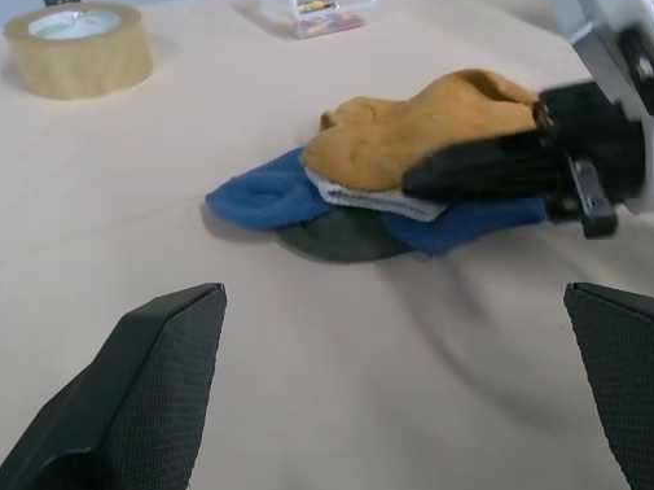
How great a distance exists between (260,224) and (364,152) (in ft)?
0.23

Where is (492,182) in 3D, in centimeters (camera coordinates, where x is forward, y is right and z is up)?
(24.2, 8.0, 3.0)

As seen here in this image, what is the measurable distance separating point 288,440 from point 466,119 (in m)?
0.23

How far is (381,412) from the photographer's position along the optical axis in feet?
0.68

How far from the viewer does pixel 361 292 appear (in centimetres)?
26.2

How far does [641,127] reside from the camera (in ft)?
0.65

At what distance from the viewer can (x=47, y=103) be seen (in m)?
0.45

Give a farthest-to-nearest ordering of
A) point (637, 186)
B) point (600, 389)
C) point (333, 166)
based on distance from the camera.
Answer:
point (333, 166) > point (637, 186) > point (600, 389)

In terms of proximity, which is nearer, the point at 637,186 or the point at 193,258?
the point at 637,186

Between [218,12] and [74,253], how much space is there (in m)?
0.42

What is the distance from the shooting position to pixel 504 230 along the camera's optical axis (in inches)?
11.53

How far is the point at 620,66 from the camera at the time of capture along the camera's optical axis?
0.569 feet

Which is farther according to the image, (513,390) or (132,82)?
(132,82)

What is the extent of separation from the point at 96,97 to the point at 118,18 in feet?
0.26

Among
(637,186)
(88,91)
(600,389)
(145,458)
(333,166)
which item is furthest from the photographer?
(88,91)

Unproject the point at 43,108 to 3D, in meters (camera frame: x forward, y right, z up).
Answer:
(0.437, -0.236, 0.114)

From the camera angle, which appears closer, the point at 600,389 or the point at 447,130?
the point at 600,389

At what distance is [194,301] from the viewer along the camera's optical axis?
89 millimetres

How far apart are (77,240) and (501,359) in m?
0.24

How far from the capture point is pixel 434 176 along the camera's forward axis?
0.826 feet

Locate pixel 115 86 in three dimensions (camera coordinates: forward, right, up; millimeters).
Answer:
(456, -183, 138)

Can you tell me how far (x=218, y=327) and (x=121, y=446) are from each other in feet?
0.13

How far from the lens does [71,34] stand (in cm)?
46.8
